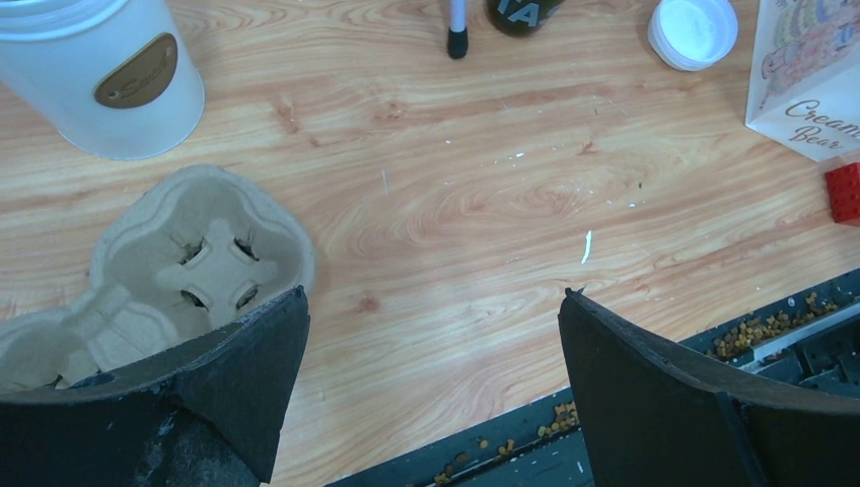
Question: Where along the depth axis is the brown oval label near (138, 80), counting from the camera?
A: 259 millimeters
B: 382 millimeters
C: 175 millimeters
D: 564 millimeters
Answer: A

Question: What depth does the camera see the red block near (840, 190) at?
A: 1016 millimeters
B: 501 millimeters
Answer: B

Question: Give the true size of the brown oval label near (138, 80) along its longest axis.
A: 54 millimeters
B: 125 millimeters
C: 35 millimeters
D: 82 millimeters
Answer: A

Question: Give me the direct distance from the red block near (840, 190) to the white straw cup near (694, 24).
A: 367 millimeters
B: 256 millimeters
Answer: B

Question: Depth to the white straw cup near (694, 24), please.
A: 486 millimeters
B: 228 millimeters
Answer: A

